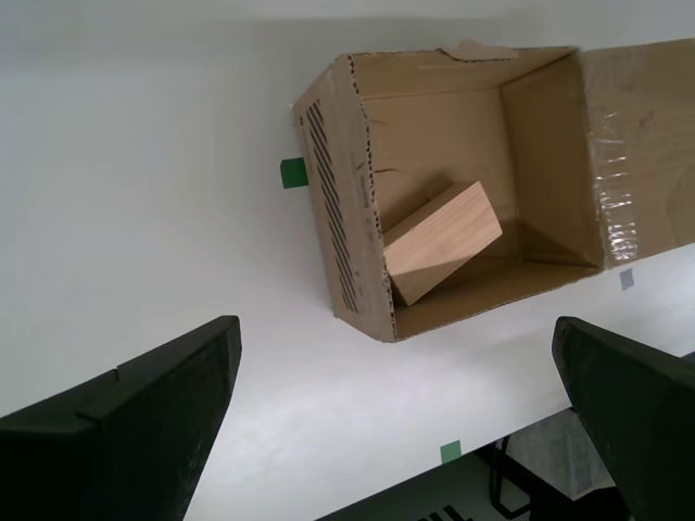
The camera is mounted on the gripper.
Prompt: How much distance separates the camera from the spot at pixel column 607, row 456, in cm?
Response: approx. 8.7 centimetres

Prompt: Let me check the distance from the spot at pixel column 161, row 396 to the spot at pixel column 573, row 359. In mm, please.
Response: approx. 86 millimetres

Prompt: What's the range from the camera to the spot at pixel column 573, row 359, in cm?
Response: approx. 9.6 centimetres

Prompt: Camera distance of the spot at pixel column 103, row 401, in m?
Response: approx. 0.062 metres

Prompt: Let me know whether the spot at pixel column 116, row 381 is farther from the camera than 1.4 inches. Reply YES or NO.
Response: YES

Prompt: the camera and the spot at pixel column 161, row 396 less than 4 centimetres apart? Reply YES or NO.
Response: NO

